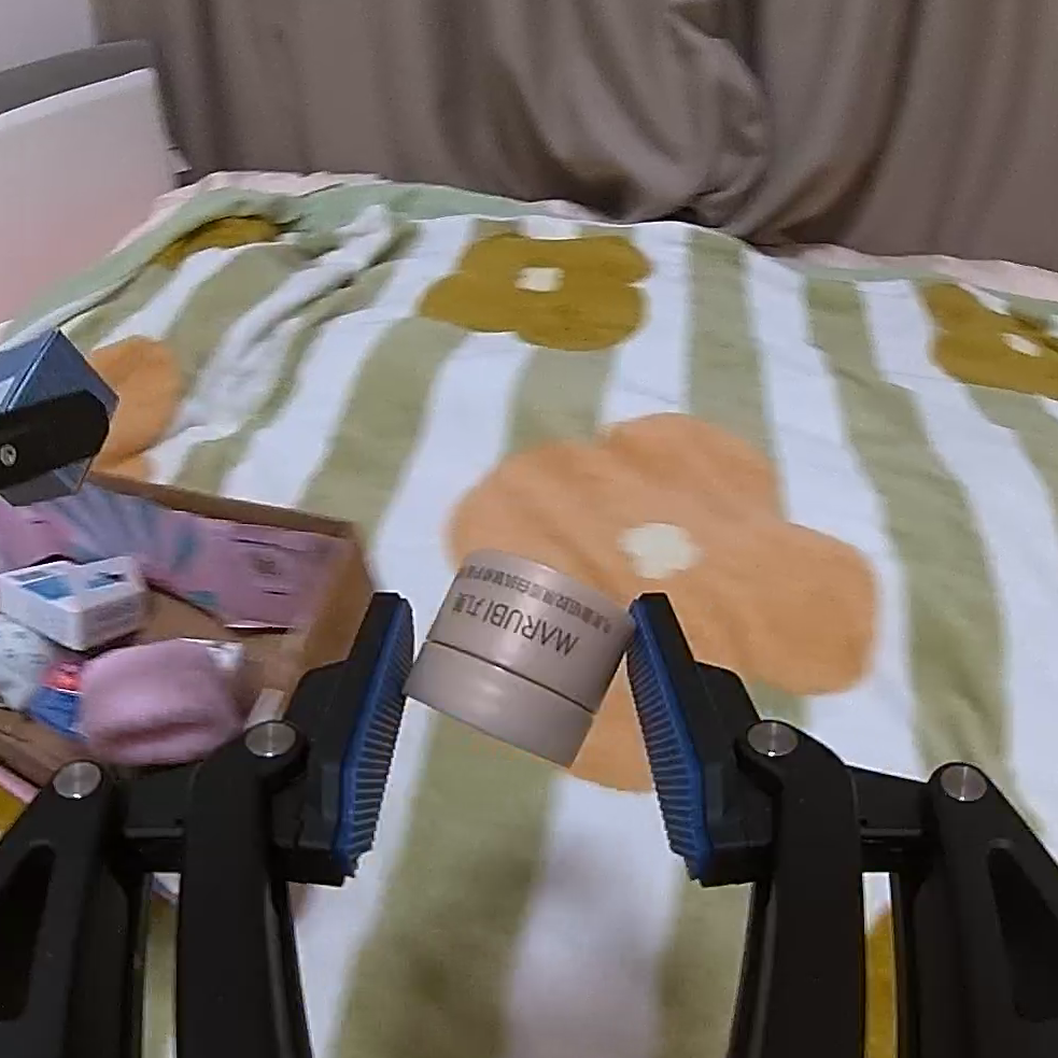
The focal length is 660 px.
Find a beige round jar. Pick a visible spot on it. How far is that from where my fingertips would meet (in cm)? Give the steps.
Where the fingertips would meet: at (516, 625), depth ≈ 12.9 cm
Beige round jar: at (520, 654), depth ≈ 10.1 cm
Ahead = object depth - fingertip depth = 10.1 - 12.9 = -2.8 cm
Right of the fingertips ≈ 0.0 cm
Down from the fingertips ≈ -0.3 cm
Total distance = √(ahead² + right² + down²) = √((-2.8)² + 0.0² + (-0.3)²) = 2.8 cm
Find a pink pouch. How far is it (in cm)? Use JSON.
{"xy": [159, 697], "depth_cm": 25.8}
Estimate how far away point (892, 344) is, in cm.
60.5
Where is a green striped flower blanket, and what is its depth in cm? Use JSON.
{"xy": [837, 466], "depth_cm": 44.9}
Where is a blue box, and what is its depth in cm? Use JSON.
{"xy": [36, 369], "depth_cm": 15.4}
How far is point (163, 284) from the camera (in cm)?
62.3
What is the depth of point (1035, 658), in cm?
29.1
